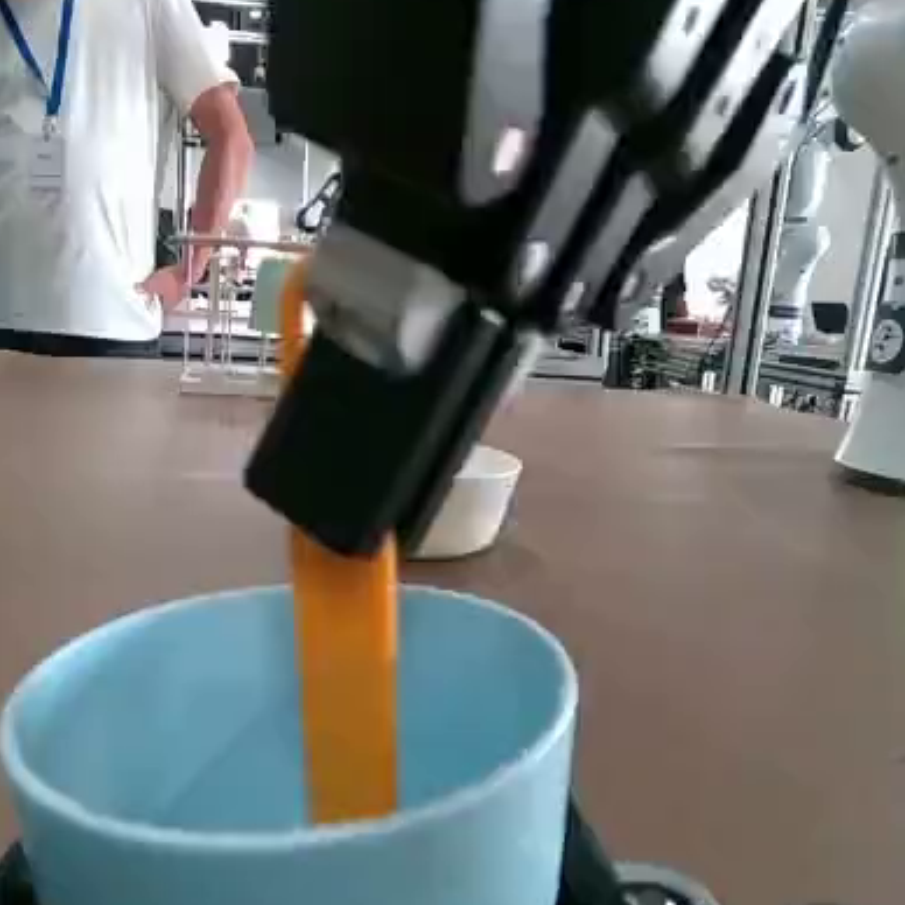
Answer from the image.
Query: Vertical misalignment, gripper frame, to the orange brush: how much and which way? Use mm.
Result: 28 mm up
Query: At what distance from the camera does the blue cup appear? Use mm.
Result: around 83 mm
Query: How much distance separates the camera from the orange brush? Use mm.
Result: around 132 mm
